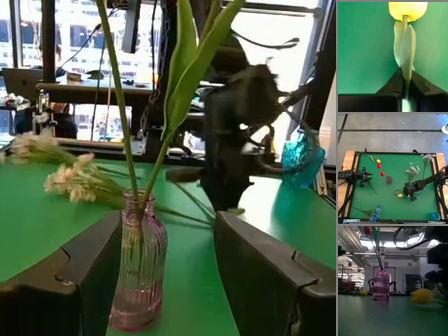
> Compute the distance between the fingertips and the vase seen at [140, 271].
6.1 inches away.
